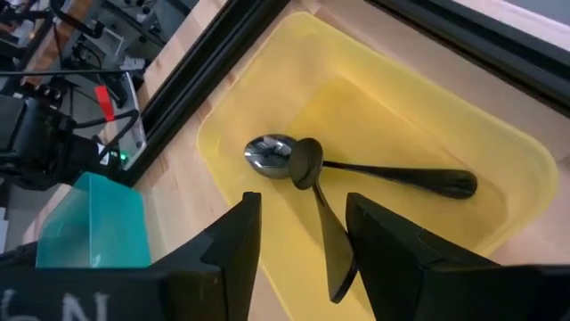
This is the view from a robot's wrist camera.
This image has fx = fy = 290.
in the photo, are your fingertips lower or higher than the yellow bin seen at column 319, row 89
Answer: In the photo, the fingertips appear lower than the yellow bin seen at column 319, row 89.
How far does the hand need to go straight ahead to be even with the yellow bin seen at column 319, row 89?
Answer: 16.4 centimetres more.
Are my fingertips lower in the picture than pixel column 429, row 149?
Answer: Yes.
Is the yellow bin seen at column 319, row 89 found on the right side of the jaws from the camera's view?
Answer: Yes.
